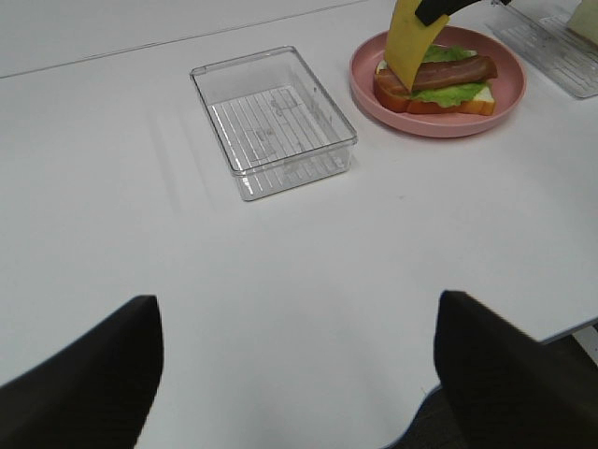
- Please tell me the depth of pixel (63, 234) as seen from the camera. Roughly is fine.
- 453 mm
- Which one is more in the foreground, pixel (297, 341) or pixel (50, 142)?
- pixel (297, 341)
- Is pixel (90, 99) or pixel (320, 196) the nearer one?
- pixel (320, 196)
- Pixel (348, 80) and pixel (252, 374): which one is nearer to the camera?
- pixel (252, 374)
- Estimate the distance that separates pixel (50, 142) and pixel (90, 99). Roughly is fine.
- 84 mm
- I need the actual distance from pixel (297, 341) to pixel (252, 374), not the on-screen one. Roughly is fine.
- 43 mm
